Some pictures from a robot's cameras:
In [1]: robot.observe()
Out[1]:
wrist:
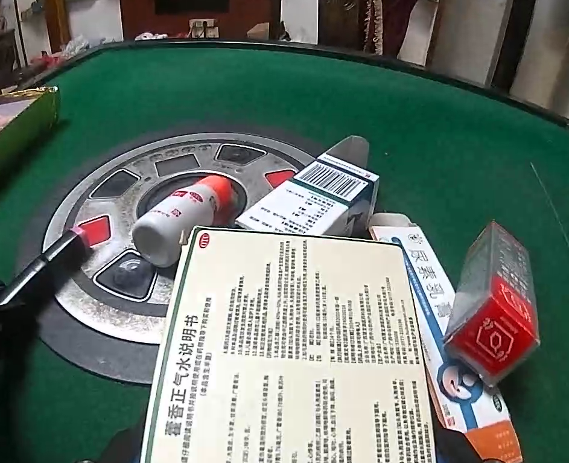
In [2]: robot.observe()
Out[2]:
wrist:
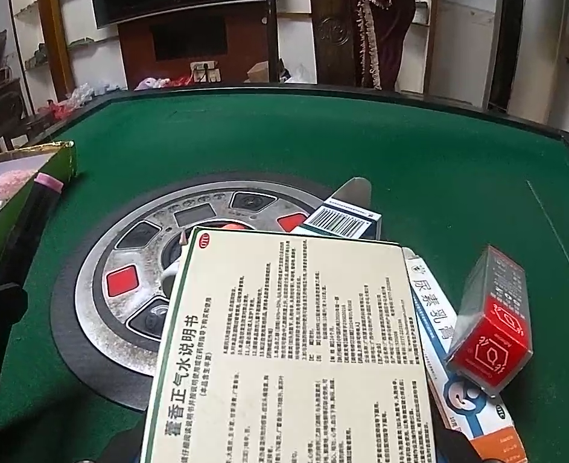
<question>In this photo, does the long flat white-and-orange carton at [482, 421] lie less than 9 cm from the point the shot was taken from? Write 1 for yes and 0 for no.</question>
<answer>0</answer>
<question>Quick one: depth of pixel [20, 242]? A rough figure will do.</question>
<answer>14 cm</answer>
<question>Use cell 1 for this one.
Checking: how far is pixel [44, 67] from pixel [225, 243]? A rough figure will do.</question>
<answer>250 cm</answer>
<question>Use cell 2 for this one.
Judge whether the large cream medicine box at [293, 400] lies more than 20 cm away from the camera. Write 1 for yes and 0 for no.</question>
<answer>0</answer>
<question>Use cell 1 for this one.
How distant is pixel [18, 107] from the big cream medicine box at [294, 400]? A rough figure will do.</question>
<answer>42 cm</answer>
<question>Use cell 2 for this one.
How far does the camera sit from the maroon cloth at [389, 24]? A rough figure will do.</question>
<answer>99 cm</answer>
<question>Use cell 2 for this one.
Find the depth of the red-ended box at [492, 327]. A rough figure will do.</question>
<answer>12 cm</answer>
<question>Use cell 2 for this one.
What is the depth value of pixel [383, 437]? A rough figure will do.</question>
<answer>8 cm</answer>
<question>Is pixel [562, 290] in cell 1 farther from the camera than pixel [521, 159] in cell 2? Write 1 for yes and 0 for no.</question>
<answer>0</answer>
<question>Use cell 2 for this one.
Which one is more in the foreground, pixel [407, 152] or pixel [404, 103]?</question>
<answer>pixel [407, 152]</answer>
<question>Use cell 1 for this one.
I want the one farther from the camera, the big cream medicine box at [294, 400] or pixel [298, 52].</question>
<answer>pixel [298, 52]</answer>
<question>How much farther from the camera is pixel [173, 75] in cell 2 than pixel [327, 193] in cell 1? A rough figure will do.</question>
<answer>211 cm</answer>
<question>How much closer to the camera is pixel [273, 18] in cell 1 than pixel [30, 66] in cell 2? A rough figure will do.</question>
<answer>131 cm</answer>
